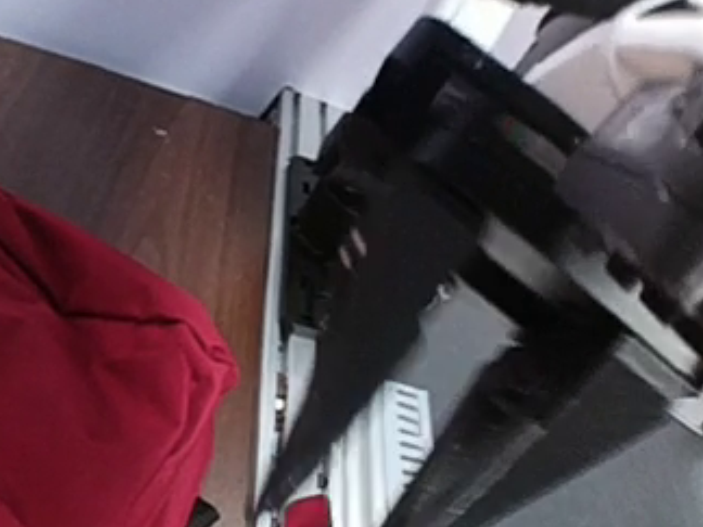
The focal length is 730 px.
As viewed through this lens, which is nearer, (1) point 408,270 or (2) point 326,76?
(1) point 408,270

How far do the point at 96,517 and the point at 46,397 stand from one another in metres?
0.064

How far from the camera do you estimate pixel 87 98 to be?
59.0cm

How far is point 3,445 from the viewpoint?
0.269m

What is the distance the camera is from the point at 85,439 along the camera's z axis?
289 mm

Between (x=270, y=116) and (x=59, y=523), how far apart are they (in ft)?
1.771

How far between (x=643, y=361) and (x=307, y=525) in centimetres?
7.5

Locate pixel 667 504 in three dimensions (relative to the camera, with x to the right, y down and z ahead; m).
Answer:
(0.278, 0.208, 0.576)

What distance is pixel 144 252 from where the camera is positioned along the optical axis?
50.6cm

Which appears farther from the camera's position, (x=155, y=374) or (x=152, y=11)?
(x=152, y=11)

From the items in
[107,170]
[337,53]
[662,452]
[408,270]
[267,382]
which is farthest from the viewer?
[337,53]

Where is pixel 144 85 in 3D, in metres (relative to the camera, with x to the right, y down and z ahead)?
(-0.189, -0.164, 0.639)

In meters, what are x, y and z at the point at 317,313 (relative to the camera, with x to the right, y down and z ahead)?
(-0.024, 0.036, 0.530)

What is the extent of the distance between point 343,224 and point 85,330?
0.226m

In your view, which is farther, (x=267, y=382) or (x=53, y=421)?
(x=267, y=382)

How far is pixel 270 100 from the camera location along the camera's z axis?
0.742 metres

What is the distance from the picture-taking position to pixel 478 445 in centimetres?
15.8

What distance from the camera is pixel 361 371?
0.139 metres

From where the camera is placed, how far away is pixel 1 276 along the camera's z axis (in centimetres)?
36.2

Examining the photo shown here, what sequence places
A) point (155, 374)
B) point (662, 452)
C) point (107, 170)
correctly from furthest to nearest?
point (662, 452) → point (107, 170) → point (155, 374)

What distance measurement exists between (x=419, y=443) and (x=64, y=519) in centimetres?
29.6

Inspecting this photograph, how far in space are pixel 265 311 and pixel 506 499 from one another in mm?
391

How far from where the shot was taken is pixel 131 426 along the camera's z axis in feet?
1.017
